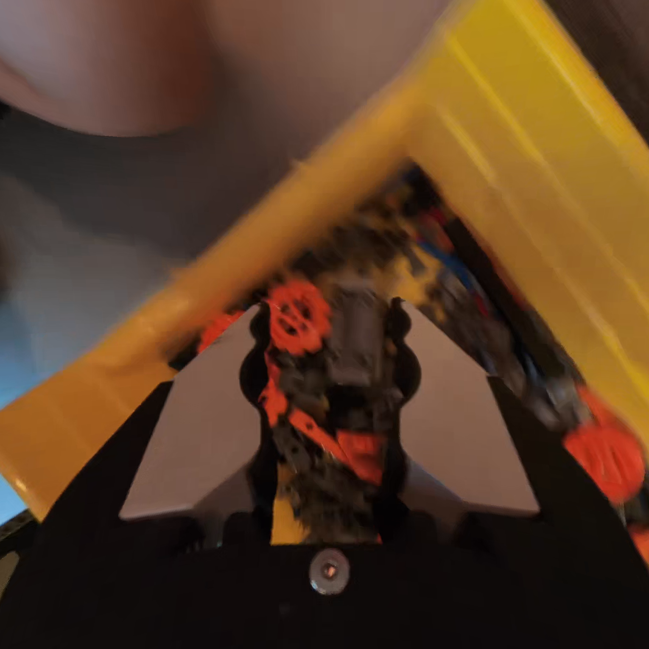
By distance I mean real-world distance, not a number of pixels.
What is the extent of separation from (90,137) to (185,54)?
0.307ft

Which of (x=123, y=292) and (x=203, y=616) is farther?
(x=123, y=292)

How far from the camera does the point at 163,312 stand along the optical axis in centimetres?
16.2

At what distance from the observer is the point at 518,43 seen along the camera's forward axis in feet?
0.32

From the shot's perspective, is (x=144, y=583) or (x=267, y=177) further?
(x=267, y=177)

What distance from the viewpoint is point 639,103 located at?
801 mm

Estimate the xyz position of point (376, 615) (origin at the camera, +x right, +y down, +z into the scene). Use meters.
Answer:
(0.007, 0.039, 0.044)

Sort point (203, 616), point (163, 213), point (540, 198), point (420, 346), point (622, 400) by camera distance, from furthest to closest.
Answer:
point (163, 213), point (622, 400), point (540, 198), point (420, 346), point (203, 616)

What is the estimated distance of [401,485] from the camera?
2.84 inches

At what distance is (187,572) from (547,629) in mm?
50

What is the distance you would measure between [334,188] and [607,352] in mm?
142

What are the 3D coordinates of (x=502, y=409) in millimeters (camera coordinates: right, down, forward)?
(43, 21, 81)

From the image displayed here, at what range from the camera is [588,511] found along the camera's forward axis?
59mm

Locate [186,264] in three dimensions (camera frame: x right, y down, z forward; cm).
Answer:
(-8.2, -3.5, 21.0)

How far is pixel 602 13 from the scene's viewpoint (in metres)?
0.79

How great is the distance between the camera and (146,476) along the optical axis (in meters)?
0.07

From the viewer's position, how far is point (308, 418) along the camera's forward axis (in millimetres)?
190

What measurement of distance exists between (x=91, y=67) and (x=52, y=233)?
0.12m

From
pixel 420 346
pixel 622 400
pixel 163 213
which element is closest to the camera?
pixel 420 346

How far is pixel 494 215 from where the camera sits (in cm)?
15.7

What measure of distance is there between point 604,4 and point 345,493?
1211 millimetres

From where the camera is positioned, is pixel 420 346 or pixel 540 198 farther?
pixel 540 198
